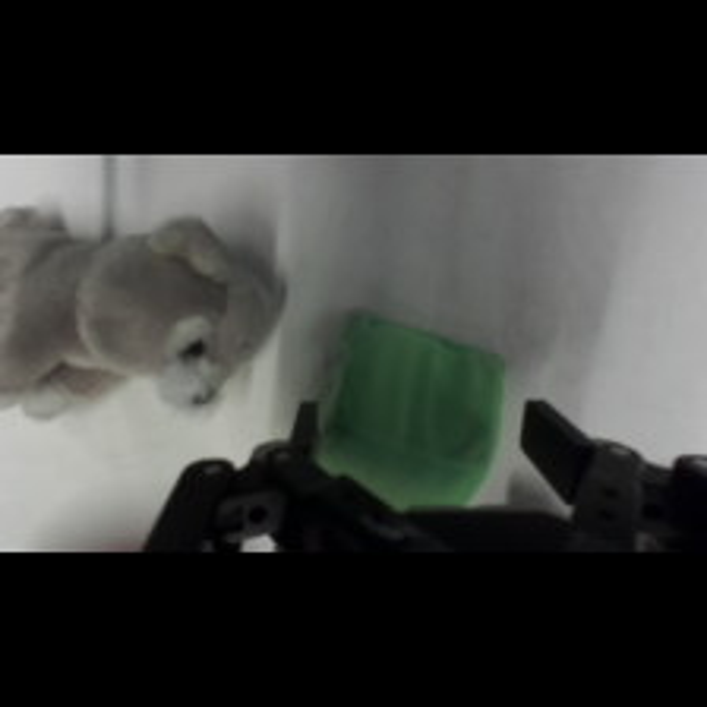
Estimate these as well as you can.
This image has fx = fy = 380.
How far from the camera would you say the spot at x=93, y=519 is (cm)? Answer in a sentence. It's roughly 21.0 cm from the lens.
Which is the more faraway one, the table located at x=617, y=269 or the green triangle located at x=415, y=415? Tell me briefly. The table.
Estimate the camera's range to the spot at x=108, y=200. I need it in cm. Answer in a sentence. I'd estimate 18.2 cm.
What distance is the grey stuffed animal located at x=134, y=307 from the camera at (cm)? Answer in a sentence. It's about 12.5 cm away.
depth check: the spot at x=269, y=320 beyond the spot at x=178, y=408? (Y/N) Y
